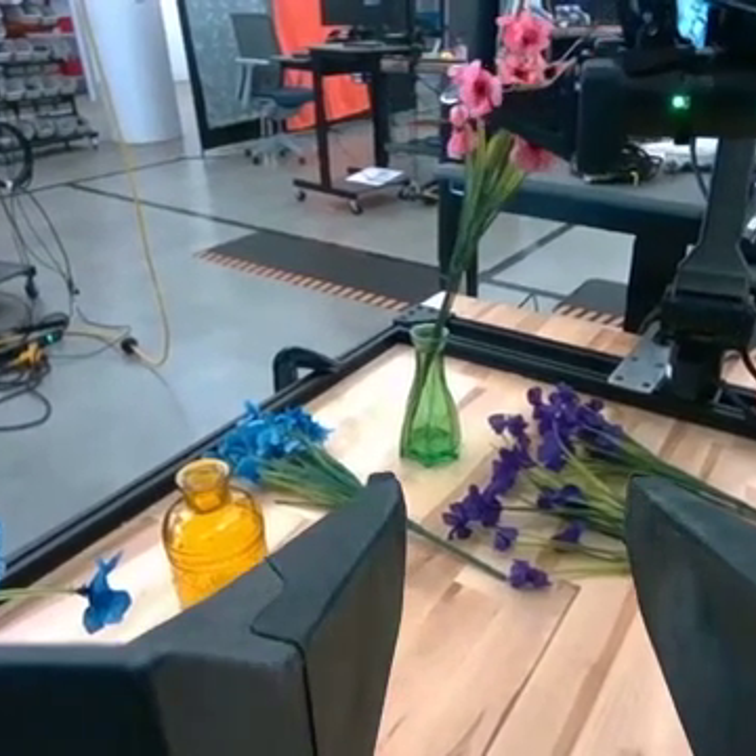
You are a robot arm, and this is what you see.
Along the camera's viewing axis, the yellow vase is 43.6 cm out.
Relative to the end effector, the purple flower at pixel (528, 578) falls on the right.
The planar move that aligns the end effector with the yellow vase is 16.7 cm left and 17.6 cm down.
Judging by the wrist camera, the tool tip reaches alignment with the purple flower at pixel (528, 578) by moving down.
